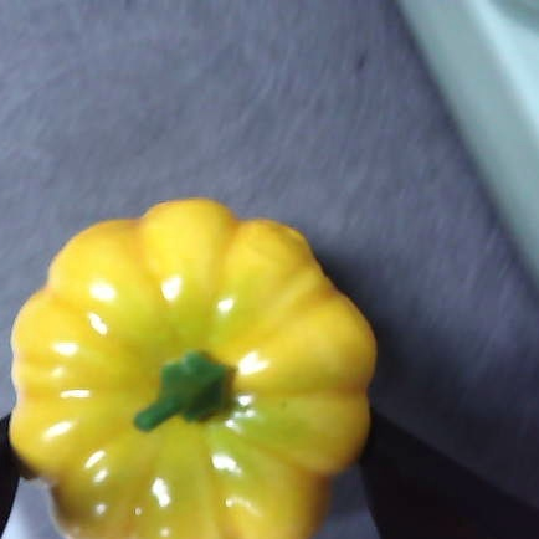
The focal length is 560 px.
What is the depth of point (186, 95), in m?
0.167
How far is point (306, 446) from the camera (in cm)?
9.5
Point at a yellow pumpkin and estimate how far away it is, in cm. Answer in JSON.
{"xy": [191, 373], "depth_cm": 9.3}
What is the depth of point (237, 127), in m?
0.164
